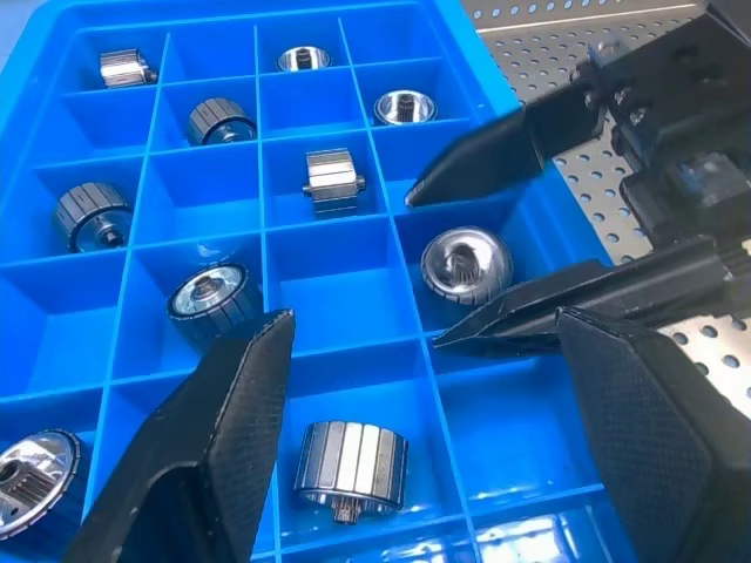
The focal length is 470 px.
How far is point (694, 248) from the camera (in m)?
0.12
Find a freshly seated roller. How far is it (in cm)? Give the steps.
Pixel: (465, 264)
Edges: (420, 265), (509, 265)
Apparent size = 509 - 420 = 89 px
Actual size ≈ 3.5 cm
Depth = focal length · actual size / apparent size = 470 · 3.5 / 89 = 18.5 cm
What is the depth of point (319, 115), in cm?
26.0
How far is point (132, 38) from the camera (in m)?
0.26
